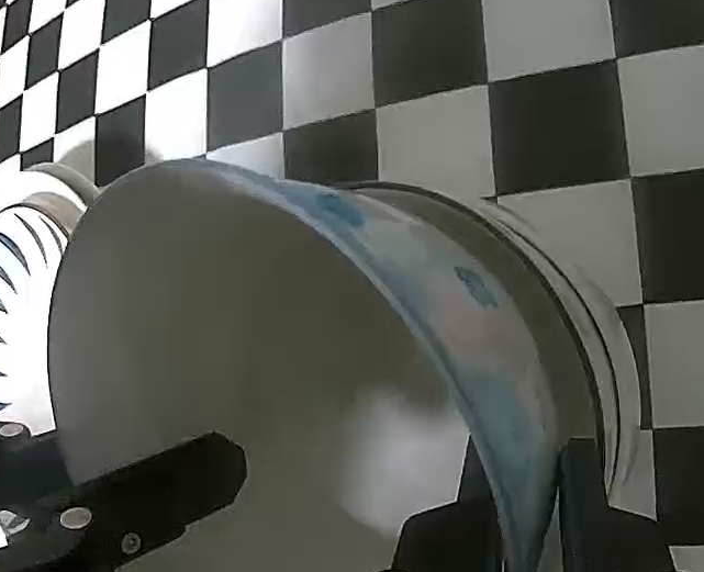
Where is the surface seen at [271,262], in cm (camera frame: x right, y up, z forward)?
(-2.0, 0.6, 16.5)

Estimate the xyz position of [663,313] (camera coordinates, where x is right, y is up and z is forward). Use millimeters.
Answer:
(92, -8, 185)

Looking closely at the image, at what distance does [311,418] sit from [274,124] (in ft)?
0.450

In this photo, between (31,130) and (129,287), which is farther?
(31,130)

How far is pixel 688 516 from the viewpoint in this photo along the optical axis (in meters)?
0.181

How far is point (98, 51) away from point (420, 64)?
20.3 cm

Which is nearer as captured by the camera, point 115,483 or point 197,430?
point 115,483

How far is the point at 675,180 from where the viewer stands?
0.183m

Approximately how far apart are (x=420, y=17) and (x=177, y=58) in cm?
13.0

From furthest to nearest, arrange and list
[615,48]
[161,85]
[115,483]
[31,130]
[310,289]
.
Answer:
[31,130] > [161,85] > [615,48] > [310,289] > [115,483]

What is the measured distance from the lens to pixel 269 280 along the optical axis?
16.8 cm

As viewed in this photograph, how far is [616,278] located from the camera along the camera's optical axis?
0.635 ft

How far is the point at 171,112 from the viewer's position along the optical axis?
0.304 meters

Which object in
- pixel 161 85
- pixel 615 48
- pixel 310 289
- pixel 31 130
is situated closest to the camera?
pixel 310 289

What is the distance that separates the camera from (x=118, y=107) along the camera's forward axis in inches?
12.86

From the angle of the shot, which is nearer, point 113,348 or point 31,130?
point 113,348

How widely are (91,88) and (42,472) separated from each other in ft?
0.811

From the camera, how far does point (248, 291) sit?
0.170 m

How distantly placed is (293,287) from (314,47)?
130 mm

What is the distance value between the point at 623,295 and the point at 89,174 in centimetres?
27.6

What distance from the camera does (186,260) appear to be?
158 millimetres

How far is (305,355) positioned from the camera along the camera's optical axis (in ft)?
0.571

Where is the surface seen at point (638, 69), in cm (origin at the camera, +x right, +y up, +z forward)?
(8.6, 6.8, 18.8)
